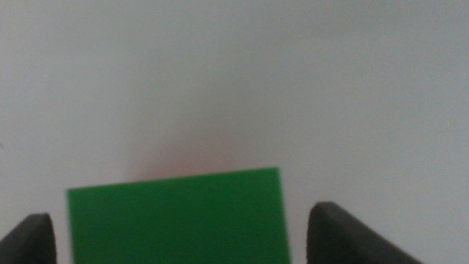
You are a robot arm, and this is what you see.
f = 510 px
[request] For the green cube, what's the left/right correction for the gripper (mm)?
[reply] left by 2 mm
